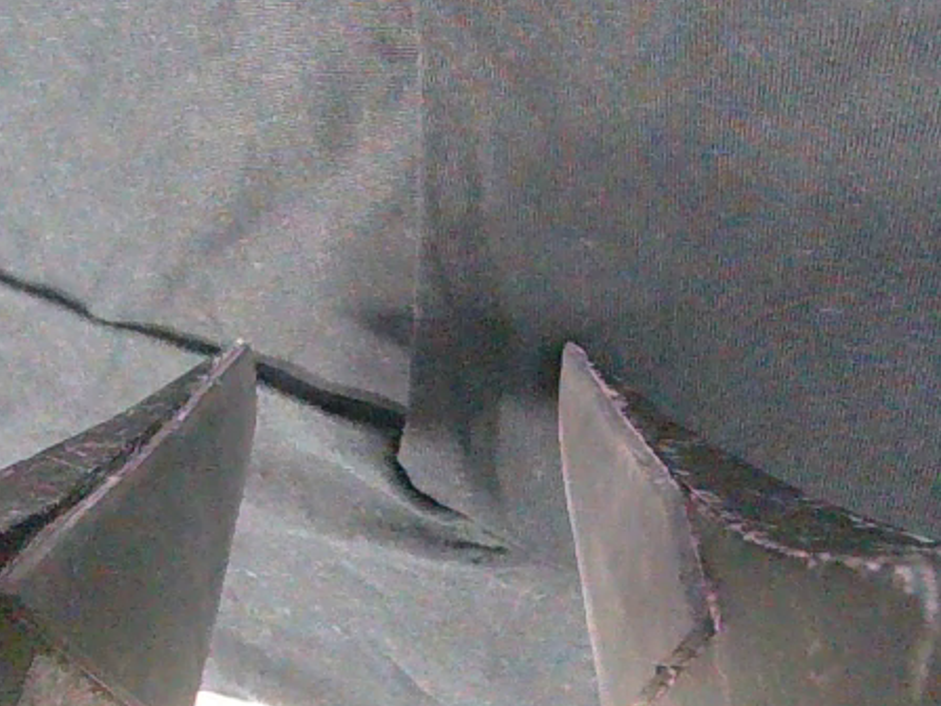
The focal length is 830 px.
Q: how much further forward from the jaw tips to the black cloth at (423, 76)
Use mm. Digits only.
A: 31
Q: aim check on the black cloth at (423, 76), tolerance 18 millimetres
Yes or no?
A: No
